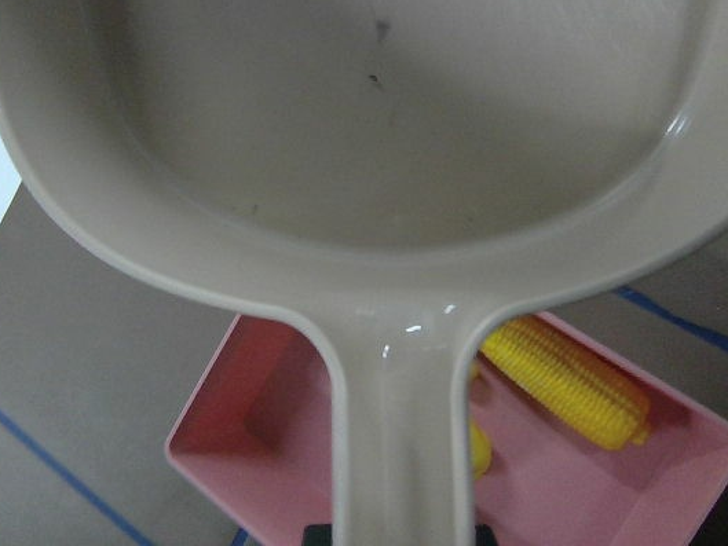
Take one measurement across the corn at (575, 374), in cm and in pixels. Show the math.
True size ≈ 5.1 cm
Endpoints: (550, 410), (592, 352)
Apparent size = sqrt((592 - 550)^2 + (410 - 352)^2) = 72 px
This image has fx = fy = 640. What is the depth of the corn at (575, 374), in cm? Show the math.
Depth = focal length * true size / apparent size = 640 * 5.1 / 72 = 45.3 cm
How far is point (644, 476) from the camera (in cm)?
46.5
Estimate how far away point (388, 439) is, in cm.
13.2
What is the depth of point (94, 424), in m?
0.62
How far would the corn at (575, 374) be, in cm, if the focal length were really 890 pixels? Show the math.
Depth = focal length * true size / apparent size = 890 * 5.1 / 72 = 63.0 cm
